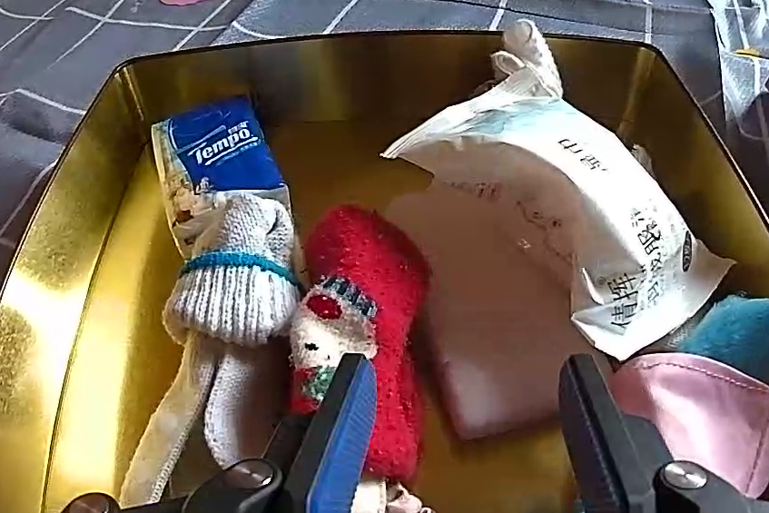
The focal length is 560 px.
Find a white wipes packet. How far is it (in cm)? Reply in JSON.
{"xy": [576, 202], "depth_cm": 18.3}
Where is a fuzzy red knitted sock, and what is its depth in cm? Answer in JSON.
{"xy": [365, 267], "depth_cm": 17.2}
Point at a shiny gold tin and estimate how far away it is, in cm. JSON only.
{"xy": [77, 365], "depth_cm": 18.4}
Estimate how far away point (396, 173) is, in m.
0.265
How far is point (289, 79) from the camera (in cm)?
26.1
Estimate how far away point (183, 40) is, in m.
0.348
